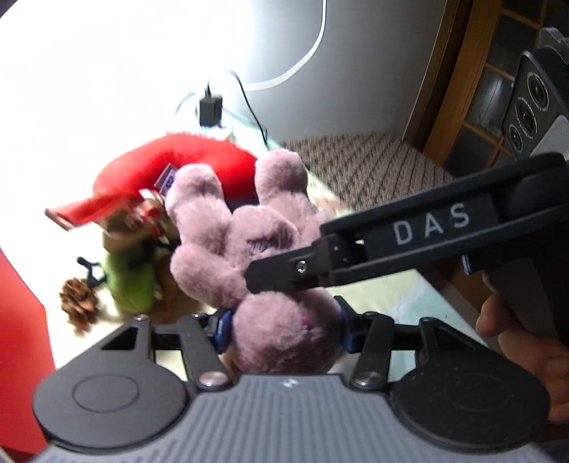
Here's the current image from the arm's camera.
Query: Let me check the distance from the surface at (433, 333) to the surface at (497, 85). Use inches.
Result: 55.0
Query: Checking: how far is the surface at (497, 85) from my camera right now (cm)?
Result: 81.5
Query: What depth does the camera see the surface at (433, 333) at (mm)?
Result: 80
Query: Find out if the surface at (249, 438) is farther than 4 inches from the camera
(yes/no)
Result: No
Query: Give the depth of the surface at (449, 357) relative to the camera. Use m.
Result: 0.063
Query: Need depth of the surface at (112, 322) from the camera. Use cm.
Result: 22.4
